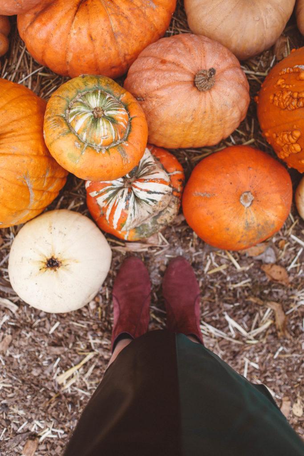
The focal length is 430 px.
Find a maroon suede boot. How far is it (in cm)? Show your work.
Position in the image: (131, 300)
Edge pixels: (112, 351), (135, 257)
Size in the image = √((135 - 112)² + (351 - 257)²) = 97 px
True size ≈ 23.2 cm
Distance = focal length · true size / size in the image = 430 · 23.2 / 97 = 102.8 cm
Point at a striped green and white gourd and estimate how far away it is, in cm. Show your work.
Position in the image: (133, 194)
Edge pixels: (102, 211), (168, 176)
Size in the image = √((168 - 102)² + (211 - 176)²) = 75 px
True size ≈ 16.1 cm
Distance = focal length · true size / size in the image = 430 · 16.1 / 75 = 92.3 cm
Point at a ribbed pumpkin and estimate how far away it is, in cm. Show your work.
Position in the image: (189, 91)
Edge pixels: (138, 58), (239, 122)
Size in the image = √((239 - 138)² + (122 - 58)²) = 120 px
True size ≈ 23.8 cm
Distance = focal length · true size / size in the image = 430 · 23.8 / 120 = 85.3 cm
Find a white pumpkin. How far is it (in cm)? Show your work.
Position in the image: (59, 261)
Edge pixels: (23, 300), (94, 224)
Size in the image = √((94 - 23)² + (300 - 224)²) = 104 px
True size ≈ 21.6 cm
Distance = focal length · true size / size in the image = 430 · 21.6 / 104 = 89.3 cm
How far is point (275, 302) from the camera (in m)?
1.092
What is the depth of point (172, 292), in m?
1.048
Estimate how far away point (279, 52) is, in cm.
101.4
